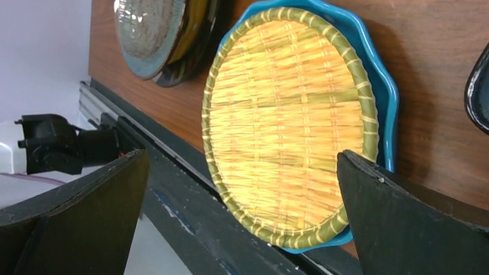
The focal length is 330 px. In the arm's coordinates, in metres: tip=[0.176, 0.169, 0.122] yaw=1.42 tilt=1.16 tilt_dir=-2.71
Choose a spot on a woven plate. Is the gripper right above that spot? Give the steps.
Woven plate: pixel (289, 98)
Going straight down, the gripper lands at: (350, 145)
Error right in the picture ≈ -0.056 m
Error up in the picture ≈ 0.032 m
Picture right, in the arm's axes = (cos(yaw), sin(yaw)) = (cos(1.42), sin(1.42)) = (0.150, 0.989)
Picture up, in the arm's axes = (-sin(yaw), cos(yaw)) = (-0.989, 0.150)
Move = error right * picture right + error up * picture up = -0.056 * (0.150, 0.989) + 0.032 * (-0.989, 0.150) = (-0.040, -0.051) m
Goal = tip + move = (0.176, 0.169) + (-0.040, -0.051) = (0.136, 0.118) m
Length of the move = sqrt((-0.040)^2 + (-0.051)^2) = 0.065 m
Lined up (within 0.02 m)? 0.065 >= 0.02, so no
